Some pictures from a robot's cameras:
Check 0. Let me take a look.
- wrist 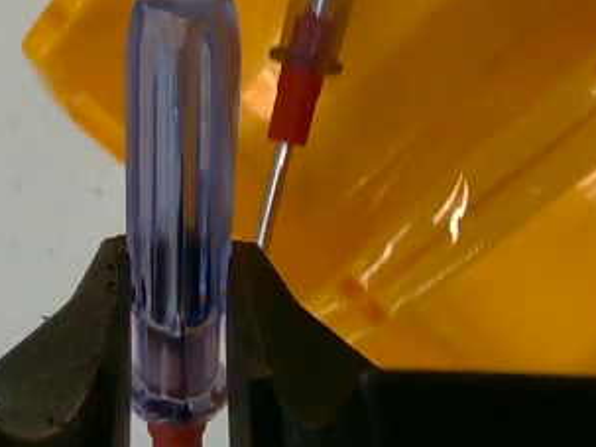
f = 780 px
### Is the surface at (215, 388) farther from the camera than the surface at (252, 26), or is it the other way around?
Comparing the surface at (215, 388) with the surface at (252, 26), the object at greater depth is the surface at (252, 26).

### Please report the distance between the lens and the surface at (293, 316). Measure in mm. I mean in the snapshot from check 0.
Relative to the camera, the surface at (293, 316) sits at a depth of 108 millimeters.

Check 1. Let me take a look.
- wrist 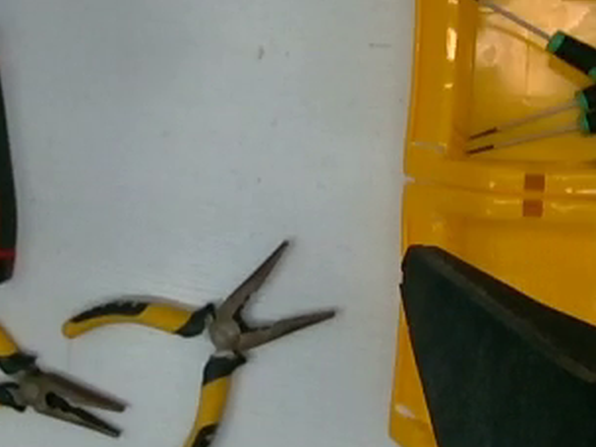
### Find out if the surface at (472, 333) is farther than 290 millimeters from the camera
Nope

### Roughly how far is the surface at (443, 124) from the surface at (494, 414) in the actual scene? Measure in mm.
Measured point to point, the surface at (443, 124) and the surface at (494, 414) are 243 millimeters apart.

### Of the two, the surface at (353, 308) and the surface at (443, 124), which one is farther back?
Comparing the surface at (353, 308) with the surface at (443, 124), the object at greater depth is the surface at (353, 308).

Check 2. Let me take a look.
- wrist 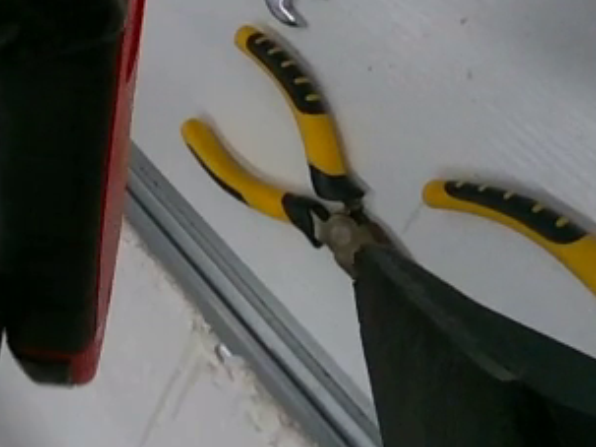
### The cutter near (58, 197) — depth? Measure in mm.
From the look of it, the cutter near (58, 197) is 109 millimeters from the camera.

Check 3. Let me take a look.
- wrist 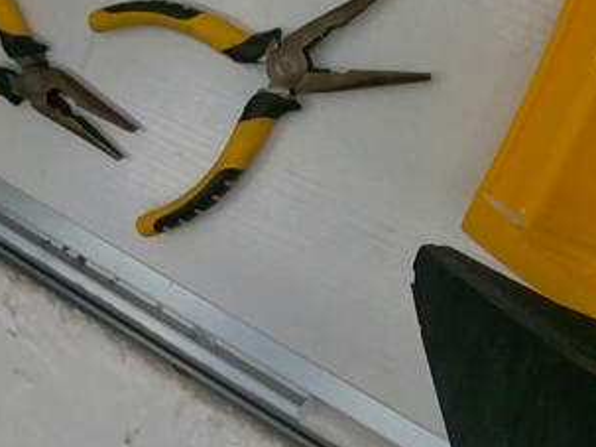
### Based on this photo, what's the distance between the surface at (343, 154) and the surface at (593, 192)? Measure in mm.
A string stretched from the surface at (343, 154) to the surface at (593, 192) would measure 97 millimeters.

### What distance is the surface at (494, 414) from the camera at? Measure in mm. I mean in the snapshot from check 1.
Measured from the camera, the surface at (494, 414) is 112 millimeters away.

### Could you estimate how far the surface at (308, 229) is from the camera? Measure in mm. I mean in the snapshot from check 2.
The surface at (308, 229) sits 347 millimeters from the camera.

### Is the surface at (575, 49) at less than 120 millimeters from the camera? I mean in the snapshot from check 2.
Nope

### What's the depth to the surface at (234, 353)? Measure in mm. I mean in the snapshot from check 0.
From where the picture was taken, the surface at (234, 353) is about 93 millimeters away.

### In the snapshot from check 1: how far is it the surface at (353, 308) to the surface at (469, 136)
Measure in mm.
The surface at (469, 136) lies at a distance from the surface at (353, 308) of about 105 millimeters.

